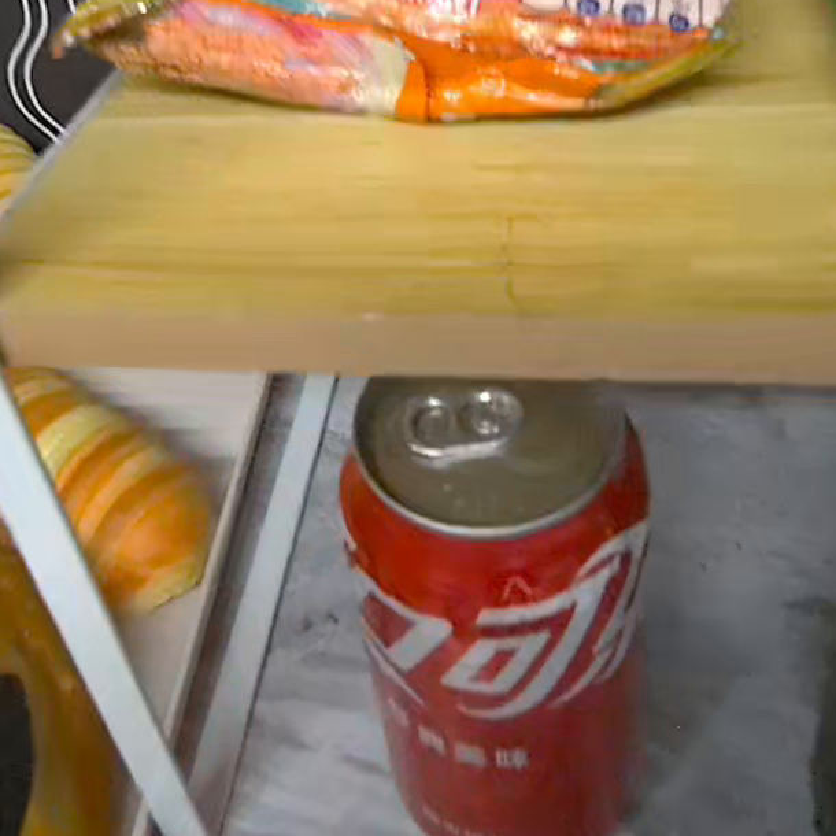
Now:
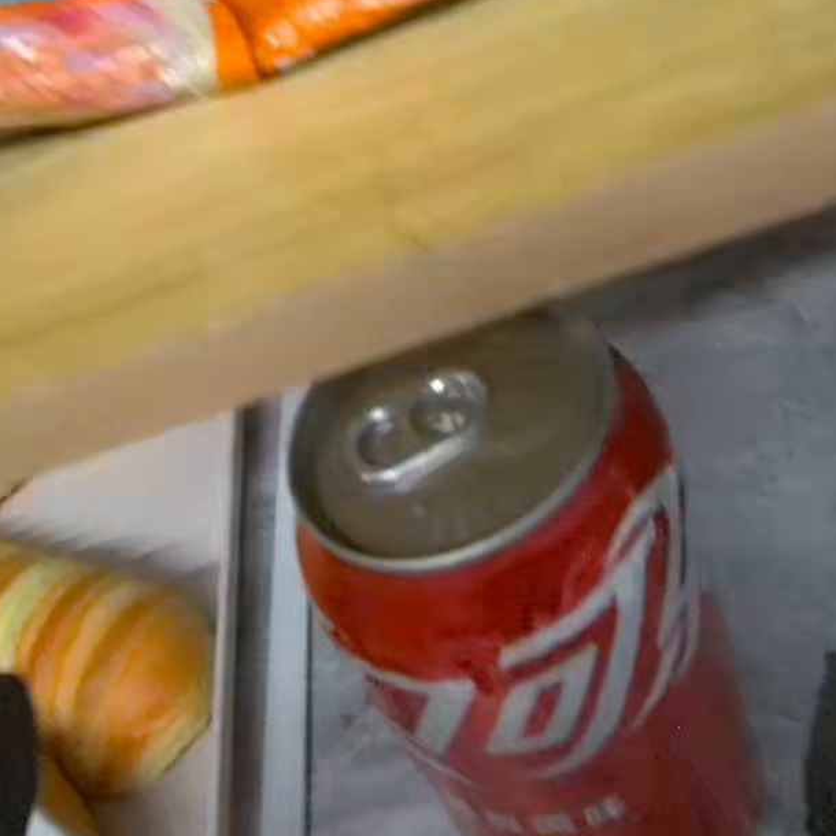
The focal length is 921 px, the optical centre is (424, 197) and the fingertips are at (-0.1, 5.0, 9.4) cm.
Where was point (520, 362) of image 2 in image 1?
[552, 400]
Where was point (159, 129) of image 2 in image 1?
[336, 129]
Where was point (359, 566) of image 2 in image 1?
[391, 510]
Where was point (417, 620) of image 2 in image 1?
[422, 565]
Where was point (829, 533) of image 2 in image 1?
[750, 619]
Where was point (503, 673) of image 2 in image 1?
[475, 627]
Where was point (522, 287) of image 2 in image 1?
[587, 366]
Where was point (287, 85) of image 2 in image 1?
[444, 132]
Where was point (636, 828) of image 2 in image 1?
[529, 783]
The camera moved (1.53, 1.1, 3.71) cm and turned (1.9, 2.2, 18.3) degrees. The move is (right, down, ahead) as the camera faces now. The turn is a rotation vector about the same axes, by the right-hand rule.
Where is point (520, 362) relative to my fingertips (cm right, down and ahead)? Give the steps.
In image 1: (552, 400)
Lens distortion: small
Corrected for the turn = (552, 400) rotated by (-1.9, -2.2, -18.3) degrees = (580, 385)
Parallax in x = 580 - 520 = 60 px
Pixels from centre = 580 - 424 = 156 px
Depth = (focal length * move right - pixels from centre * move ahead) / parallax = (921 * 1.53 - 156 * 3.71) / 60 = (1409.13 - 578.76) / 60 = 830.37 / 60 = 13.8 cm
Right of the camera: about 1.4 cm
Down from the camera: about 2.3 cm
Offset = (right, down, depth) - fingertips = (1.4, 2.3, 13.8) - (-0.1, 5.0, 9.4) = (1.5, -2.7, 4.4) cm
Would the fingertips close on that exact spot? no
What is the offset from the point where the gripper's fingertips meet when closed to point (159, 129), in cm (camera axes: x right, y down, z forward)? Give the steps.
In image 1: (336, 129)
Lens distortion: small
Corrected for the turn = (336, 129) rotated by (-1.9, -2.2, -18.3) degrees = (289, 196)
Parallax in x = 289 - 159 = 130 px
Pixels from centre = 289 - 424 = -135 px
Depth = (focal length * move right - pixels from centre * move ahead) / parallax = (921 * 1.53 - (-135) * 3.71) / 130 = (1409.13 - (-500.85)) / 130 = 1909.98 / 130 = 14.7 cm
Right of the camera = (x - centre x) * depth / focal length = (159 - 424) * 14.7 / 921 = -4.2 cm
Down from the camera = (y - centre y) * depth / focal length = (129 - 197) * 14.7 / 921 = -1.1 cm
Offset = (right, down, depth) - fingertips = (-4.2, -1.1, 14.7) - (-0.1, 5.0, 9.4) = (-4.1, -6.1, 5.3) cm
Would the fingertips close on that exact spot? no
